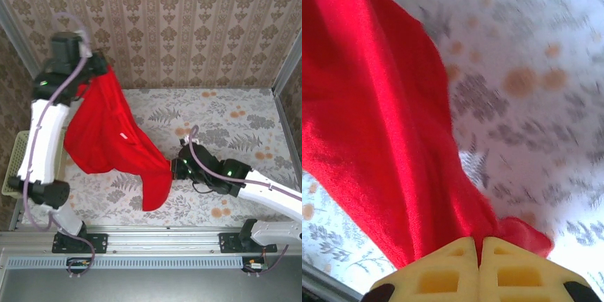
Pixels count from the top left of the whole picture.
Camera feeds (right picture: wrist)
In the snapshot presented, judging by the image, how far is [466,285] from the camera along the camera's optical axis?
63mm

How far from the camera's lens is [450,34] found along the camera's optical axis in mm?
400

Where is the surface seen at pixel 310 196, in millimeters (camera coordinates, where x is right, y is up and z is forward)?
(-238, -77, 476)

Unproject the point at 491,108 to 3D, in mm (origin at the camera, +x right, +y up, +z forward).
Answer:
(48, 53, 338)

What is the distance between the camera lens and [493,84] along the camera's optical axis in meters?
0.344

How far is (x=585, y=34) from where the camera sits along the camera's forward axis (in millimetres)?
296

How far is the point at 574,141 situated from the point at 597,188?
5.3 cm

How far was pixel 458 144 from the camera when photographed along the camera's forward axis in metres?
0.350

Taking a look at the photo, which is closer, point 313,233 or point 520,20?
point 520,20

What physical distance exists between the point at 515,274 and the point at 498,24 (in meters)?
0.357

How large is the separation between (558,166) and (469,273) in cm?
24.0

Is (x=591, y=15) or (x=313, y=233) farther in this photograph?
(x=313, y=233)

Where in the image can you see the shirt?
(487, 224)

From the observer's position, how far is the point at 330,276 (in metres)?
0.413

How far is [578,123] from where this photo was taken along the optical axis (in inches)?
11.03

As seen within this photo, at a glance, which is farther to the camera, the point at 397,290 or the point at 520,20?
the point at 520,20

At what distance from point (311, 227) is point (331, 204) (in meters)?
0.055

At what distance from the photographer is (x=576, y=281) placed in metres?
0.061
